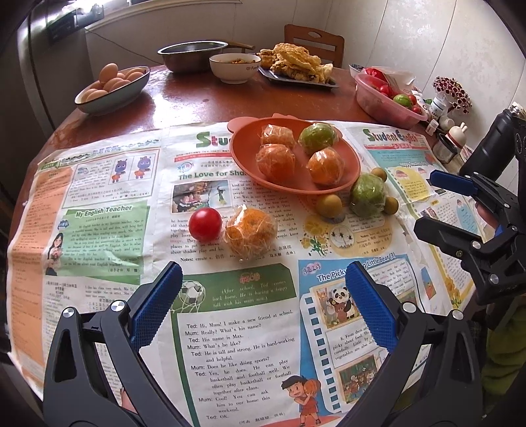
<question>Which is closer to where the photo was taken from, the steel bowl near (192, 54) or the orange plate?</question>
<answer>the orange plate</answer>
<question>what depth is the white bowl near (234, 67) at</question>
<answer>32.5 centimetres</answer>
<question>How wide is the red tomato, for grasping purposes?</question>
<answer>2.8 centimetres</answer>
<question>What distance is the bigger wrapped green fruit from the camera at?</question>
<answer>18.7 centimetres</answer>
